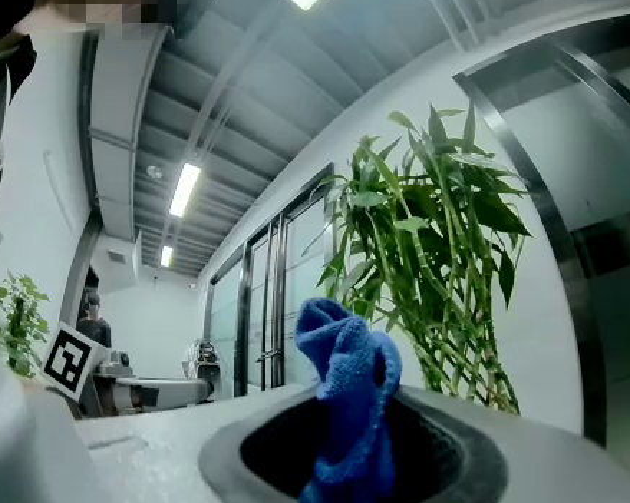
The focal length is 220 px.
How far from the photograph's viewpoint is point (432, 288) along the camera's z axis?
502mm

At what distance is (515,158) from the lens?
665 mm

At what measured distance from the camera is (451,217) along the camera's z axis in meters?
0.434

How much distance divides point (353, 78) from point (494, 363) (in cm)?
239.2

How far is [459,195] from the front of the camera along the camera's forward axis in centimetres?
49.6

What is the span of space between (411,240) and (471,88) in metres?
1.240

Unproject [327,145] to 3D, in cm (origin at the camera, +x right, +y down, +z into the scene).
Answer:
(10.0, -105.6, 208.2)

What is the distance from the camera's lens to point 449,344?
0.371m

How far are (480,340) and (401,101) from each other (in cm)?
175.2

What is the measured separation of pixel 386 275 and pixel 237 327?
2.524 meters

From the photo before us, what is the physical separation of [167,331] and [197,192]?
10.443 feet

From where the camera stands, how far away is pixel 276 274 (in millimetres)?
2128

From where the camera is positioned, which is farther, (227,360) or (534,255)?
(227,360)

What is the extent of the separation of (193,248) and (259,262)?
2.920m

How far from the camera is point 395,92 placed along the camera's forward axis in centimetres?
151.2

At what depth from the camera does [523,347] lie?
1.633 feet

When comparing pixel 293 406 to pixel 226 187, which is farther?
pixel 226 187

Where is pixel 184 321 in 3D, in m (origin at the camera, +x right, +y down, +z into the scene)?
(-3.067, 1.527, 4.650)

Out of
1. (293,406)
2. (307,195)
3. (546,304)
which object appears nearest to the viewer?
(293,406)

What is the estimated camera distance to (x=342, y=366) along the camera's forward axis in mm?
74

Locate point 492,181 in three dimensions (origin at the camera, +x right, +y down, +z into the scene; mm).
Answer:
(401, -178, 392)

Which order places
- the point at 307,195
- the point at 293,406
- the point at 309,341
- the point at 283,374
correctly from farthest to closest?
the point at 307,195 > the point at 283,374 > the point at 309,341 > the point at 293,406

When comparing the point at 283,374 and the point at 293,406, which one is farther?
the point at 283,374
